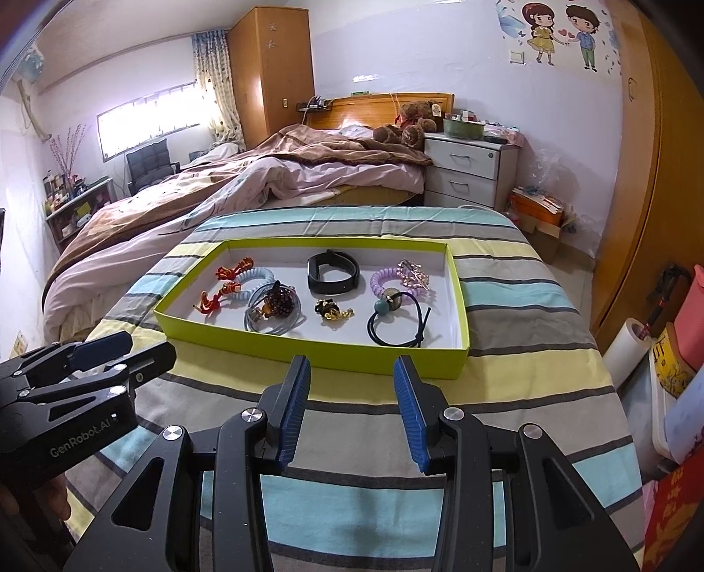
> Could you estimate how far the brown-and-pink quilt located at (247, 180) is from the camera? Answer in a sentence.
The camera sees the brown-and-pink quilt located at (247, 180) at a depth of 73.5 cm.
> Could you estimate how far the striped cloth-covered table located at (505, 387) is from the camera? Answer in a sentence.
The camera sees the striped cloth-covered table located at (505, 387) at a depth of 16.9 cm.
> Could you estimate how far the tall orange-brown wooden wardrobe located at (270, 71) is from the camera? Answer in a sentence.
The camera sees the tall orange-brown wooden wardrobe located at (270, 71) at a depth of 170.1 cm.
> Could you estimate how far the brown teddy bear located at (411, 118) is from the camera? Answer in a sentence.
The camera sees the brown teddy bear located at (411, 118) at a depth of 127.8 cm.
